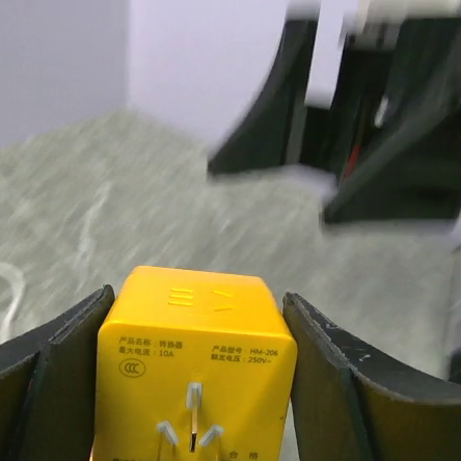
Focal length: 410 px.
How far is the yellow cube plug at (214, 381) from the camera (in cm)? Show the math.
True size ≈ 5.7 cm
Endpoints: (97, 375), (289, 386)
Size in pixels = √((289 − 97)² + (386 − 375)²) = 192 px
Distance = focal length × true size ÷ size in pixels = 410 × 5.7 ÷ 192 = 12.2 cm
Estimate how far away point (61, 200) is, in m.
0.570
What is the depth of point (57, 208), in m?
0.556
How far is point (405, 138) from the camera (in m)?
0.179
